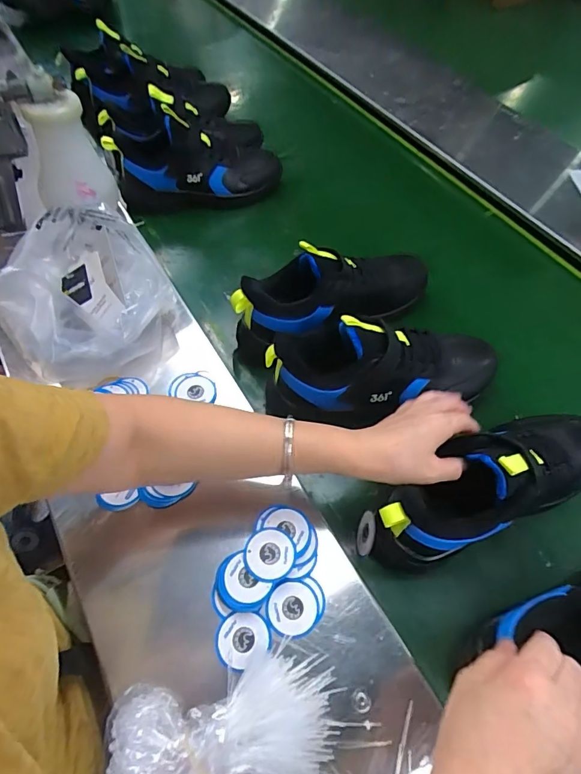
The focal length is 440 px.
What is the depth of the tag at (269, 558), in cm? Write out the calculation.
Opposite edges: (269, 528), (269, 582)
Real size ≈ 5.2 cm
Size in the image = 582 - 528 = 54 px
Depth = focal length × real size / size in the image = 440 × 5.2 / 54 = 42.4 cm
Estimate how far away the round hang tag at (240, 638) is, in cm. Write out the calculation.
Opposite edges: (241, 613), (241, 671)
Real size ≈ 5.3 cm
Size in the image = 671 - 613 = 58 px
Depth = focal length × real size / size in the image = 440 × 5.3 / 58 = 40.2 cm
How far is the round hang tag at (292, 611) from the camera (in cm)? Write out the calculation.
Opposite edges: (295, 580), (295, 638)
Real size ≈ 5.4 cm
Size in the image = 638 - 580 = 58 px
Depth = focal length × real size / size in the image = 440 × 5.4 / 58 = 41.0 cm
